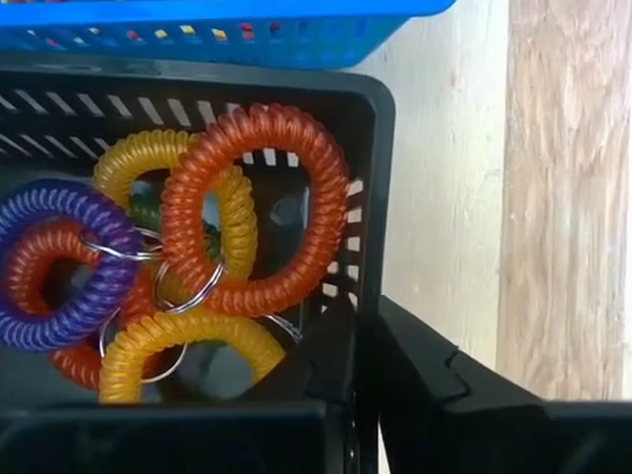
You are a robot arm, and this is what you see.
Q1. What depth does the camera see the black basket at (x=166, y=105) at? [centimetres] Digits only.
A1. 10.4

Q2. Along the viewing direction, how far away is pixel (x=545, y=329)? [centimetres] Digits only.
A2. 14.7

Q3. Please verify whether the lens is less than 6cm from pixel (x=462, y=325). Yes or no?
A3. No.

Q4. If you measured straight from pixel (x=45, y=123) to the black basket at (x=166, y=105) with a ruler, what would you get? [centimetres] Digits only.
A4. 3.8

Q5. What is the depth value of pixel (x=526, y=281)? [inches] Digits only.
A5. 5.8

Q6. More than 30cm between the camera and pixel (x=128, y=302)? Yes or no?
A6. No.

